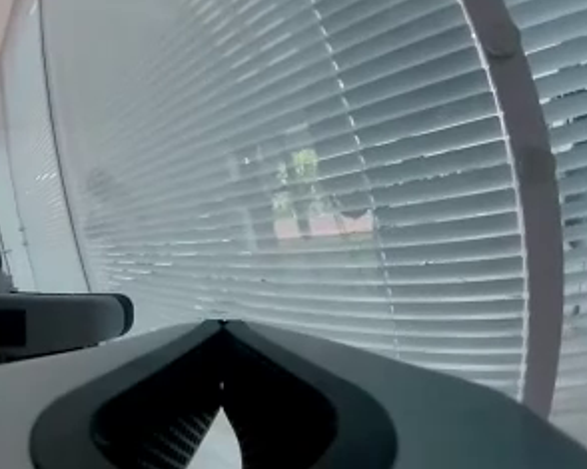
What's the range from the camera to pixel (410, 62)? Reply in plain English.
28.4 centimeters from the camera.
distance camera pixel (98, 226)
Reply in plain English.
About 71.6 centimeters from the camera.
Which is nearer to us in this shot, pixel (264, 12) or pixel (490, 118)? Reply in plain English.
Pixel (490, 118), I think.
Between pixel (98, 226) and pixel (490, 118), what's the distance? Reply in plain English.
It's about 85.1 centimeters.
